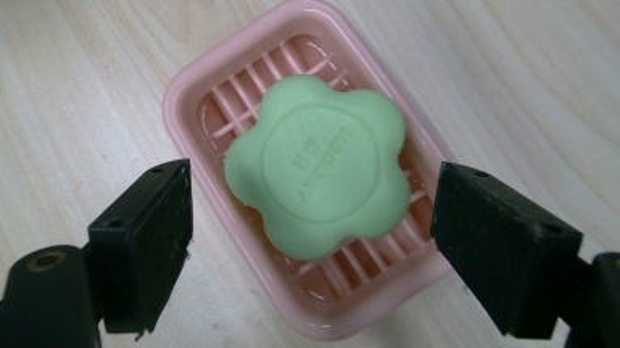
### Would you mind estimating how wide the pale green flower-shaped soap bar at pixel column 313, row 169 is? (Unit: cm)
About 5.8 cm

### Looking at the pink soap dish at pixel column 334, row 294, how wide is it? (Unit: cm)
About 8.4 cm

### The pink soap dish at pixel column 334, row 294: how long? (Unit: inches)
About 4.8 in

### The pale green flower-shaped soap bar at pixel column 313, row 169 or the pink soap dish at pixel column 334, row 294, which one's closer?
The pale green flower-shaped soap bar

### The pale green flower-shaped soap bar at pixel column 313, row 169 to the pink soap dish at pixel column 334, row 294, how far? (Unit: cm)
About 5.8 cm

